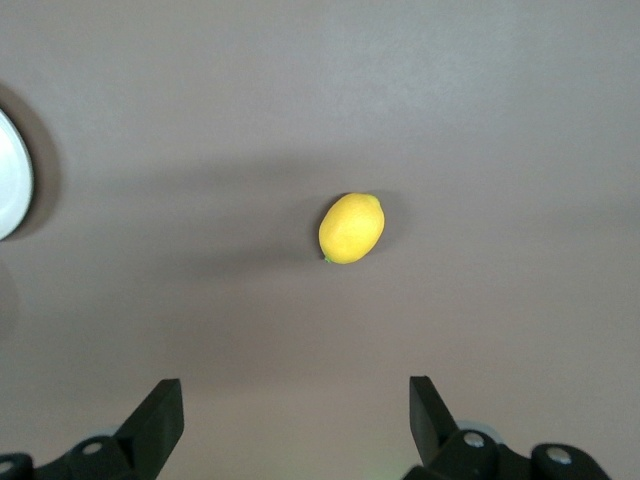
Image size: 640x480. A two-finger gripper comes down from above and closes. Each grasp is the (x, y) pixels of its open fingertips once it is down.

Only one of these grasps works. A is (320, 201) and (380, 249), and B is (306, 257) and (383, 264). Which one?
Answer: A

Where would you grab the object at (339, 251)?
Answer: [[320, 205], [380, 245]]

